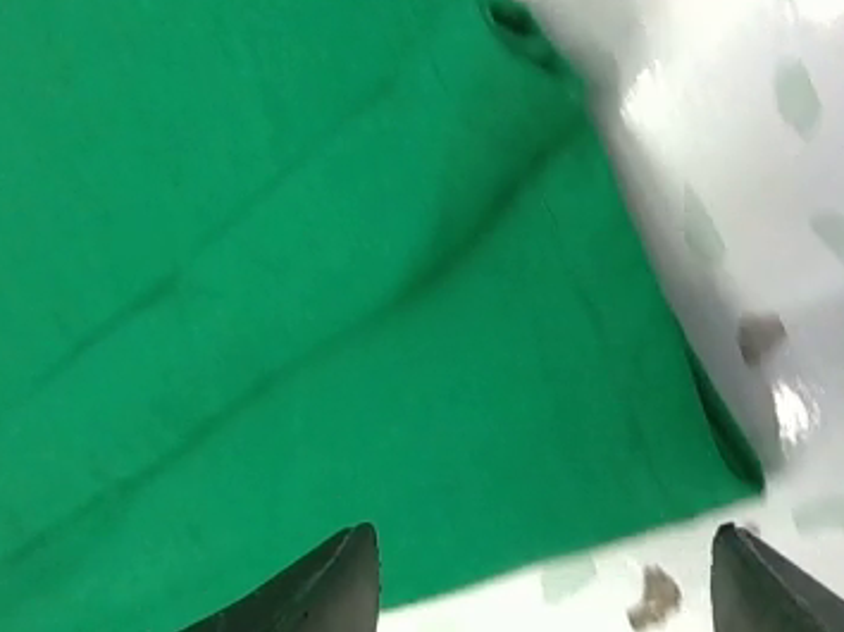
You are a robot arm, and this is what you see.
Side of the green cloth at (194, 249) with respect to the end effector: left or right?
Confirmed: left.
Give the along-axis distance from the fingertip plane to the green cloth at (194, 249).
I'd say 10.2 centimeters.
